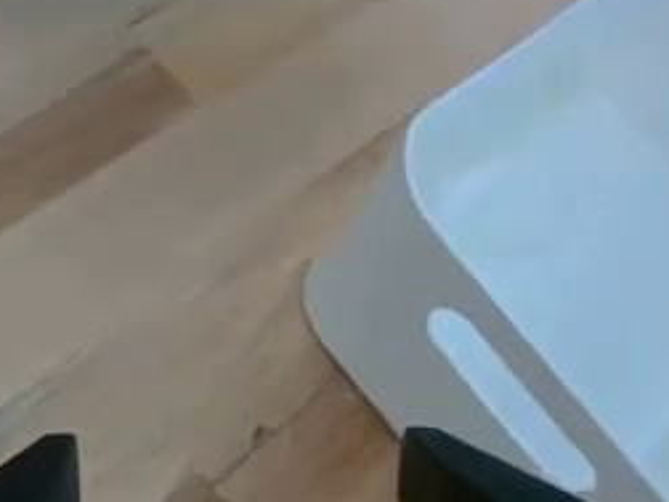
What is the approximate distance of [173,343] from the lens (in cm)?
27.4

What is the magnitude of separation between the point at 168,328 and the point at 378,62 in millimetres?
155

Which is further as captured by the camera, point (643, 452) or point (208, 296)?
point (643, 452)

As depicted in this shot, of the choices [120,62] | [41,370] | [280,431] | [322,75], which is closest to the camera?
[41,370]

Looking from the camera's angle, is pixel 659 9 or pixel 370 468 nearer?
pixel 370 468

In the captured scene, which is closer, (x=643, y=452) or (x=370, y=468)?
(x=370, y=468)

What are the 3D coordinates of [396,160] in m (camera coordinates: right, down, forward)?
(0.015, -0.023, 0.232)

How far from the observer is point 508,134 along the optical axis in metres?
0.367

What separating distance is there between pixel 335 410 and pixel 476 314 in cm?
8.0

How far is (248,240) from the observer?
0.304 meters

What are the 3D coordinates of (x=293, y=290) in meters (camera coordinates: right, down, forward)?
(-0.015, 0.014, 0.303)

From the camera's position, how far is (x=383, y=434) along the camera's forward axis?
294 mm

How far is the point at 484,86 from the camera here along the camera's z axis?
26.1cm

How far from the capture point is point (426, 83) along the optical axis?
376mm

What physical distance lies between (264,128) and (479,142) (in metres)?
0.085

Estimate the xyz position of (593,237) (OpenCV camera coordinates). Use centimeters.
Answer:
(9.9, -0.4, 36.7)

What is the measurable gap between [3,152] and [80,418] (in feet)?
0.308

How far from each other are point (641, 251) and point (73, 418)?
240 millimetres

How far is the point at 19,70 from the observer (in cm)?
29.1

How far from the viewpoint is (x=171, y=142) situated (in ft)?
1.008

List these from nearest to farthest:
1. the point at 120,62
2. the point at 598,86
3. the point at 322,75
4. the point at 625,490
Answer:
the point at 625,490 < the point at 120,62 < the point at 322,75 < the point at 598,86

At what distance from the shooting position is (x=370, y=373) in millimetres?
278

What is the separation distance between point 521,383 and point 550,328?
0.377 ft
